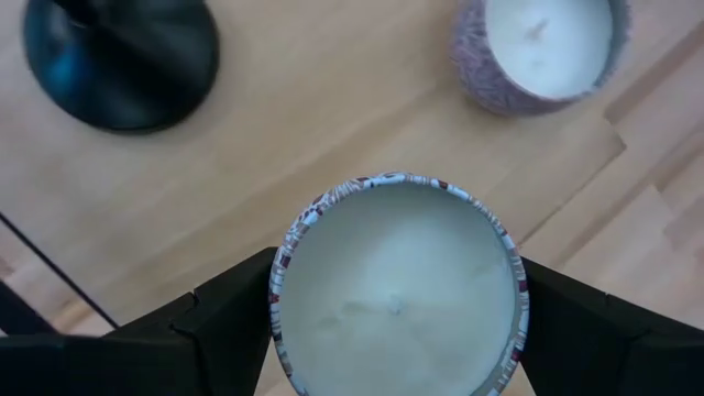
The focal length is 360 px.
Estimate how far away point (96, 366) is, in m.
0.039
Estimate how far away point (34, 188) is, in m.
0.143
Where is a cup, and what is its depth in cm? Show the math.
Position in the image: (399, 285)
Edge pixels: (270, 284), (526, 284)
Apparent span = 526 - 270 = 256 px
Real span: about 6.1 cm
Depth = focal length * real span / apparent span = 360 * 6.1 / 256 = 8.6 cm
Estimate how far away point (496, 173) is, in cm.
17.0
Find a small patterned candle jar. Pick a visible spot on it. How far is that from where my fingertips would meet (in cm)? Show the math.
Where the fingertips would meet: at (388, 263), depth: about 11.0 cm
Small patterned candle jar: at (536, 47), depth: about 13.7 cm
Forward = object depth - fingertip depth = 13.7 - 11.0 = 2.7 cm
Right of the fingertips: about 6.0 cm
Down from the fingertips: about -7.9 cm
Distance = sqrt(forward^2 + right^2 + down^2) = sqrt(2.7^2 + 6.0^2 + (-7.9)^2) = 10.3 cm
